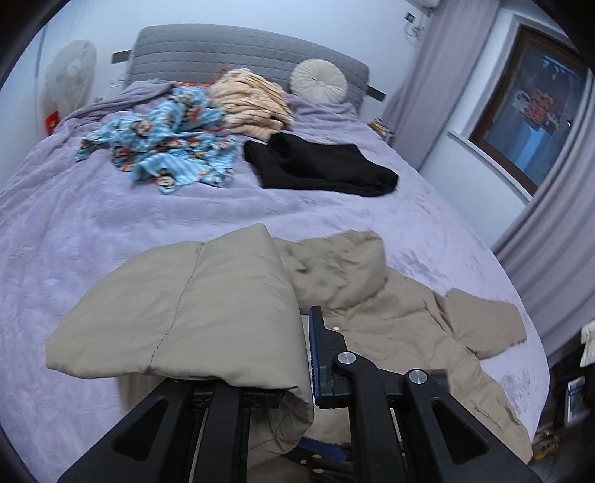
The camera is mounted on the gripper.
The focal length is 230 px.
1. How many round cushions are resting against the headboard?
There is one round cushion resting against the headboard.
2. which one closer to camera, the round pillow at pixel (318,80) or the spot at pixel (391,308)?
The spot at pixel (391,308)
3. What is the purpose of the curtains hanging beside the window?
Curtains are normally used to block light and provide privacy.
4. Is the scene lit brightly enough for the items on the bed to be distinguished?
Yes, the lighting is sufficient for the items on the bed to be clearly distinguished.
